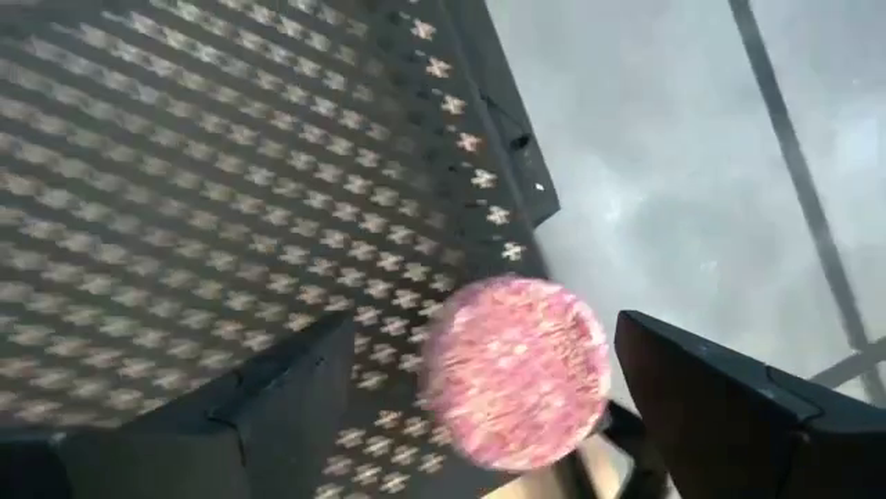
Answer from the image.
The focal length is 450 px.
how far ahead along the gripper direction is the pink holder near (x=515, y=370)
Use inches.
The pink holder near (x=515, y=370) is 1.0 in ahead.
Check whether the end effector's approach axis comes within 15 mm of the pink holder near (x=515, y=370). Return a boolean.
False
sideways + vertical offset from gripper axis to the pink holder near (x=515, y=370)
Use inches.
It's 0.4 in right and 1.2 in down in the gripper's frame.
